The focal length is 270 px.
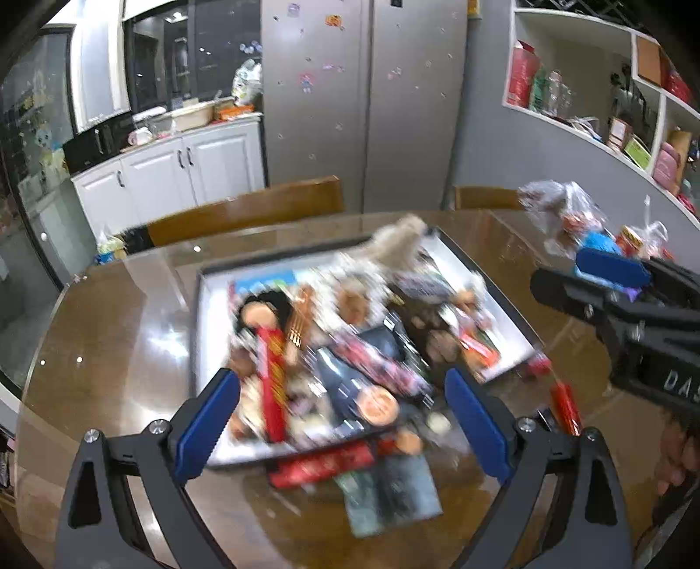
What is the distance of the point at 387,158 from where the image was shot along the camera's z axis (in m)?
1.125

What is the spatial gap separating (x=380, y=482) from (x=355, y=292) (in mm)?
156

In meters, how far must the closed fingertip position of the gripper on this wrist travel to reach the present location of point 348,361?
0.050

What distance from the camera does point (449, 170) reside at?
127.2 centimetres

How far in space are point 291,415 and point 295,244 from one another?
25.8cm

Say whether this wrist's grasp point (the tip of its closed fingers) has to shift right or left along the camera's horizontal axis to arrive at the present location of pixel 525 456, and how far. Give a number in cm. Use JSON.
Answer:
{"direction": "right", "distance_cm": 5.1}

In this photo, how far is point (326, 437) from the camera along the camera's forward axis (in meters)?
0.171

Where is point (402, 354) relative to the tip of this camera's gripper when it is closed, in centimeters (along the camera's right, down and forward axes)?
(4.3, 1.0, 5.7)

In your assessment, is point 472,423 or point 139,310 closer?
point 472,423

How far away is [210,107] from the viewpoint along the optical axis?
1.179m

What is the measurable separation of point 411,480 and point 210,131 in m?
1.617

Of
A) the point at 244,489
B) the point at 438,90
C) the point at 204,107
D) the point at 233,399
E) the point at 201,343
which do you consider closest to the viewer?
the point at 233,399

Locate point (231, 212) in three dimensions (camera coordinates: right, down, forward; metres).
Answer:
(-0.216, -0.155, 0.473)

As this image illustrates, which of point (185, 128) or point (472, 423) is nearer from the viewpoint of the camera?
point (472, 423)

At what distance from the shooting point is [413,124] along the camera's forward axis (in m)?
1.020

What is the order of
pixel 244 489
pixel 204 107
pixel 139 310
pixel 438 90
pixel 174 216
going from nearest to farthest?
pixel 244 489, pixel 139 310, pixel 174 216, pixel 438 90, pixel 204 107

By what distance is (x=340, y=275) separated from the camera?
0.215 meters

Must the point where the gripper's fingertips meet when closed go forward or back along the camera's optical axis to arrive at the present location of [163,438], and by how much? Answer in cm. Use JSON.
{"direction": "back", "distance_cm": 7.0}

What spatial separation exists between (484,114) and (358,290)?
1243 mm

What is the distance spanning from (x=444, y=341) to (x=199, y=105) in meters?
1.686

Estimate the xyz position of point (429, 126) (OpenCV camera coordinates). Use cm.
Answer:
(40.6, -77.8, 103.6)

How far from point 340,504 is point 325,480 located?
23mm

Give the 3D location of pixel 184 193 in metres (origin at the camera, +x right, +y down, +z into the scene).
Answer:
(-0.952, -0.601, 1.336)

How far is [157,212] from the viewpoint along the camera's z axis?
4.407 ft

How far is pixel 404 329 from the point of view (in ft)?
0.652

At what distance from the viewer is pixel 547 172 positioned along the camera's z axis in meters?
0.711

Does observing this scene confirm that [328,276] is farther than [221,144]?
No
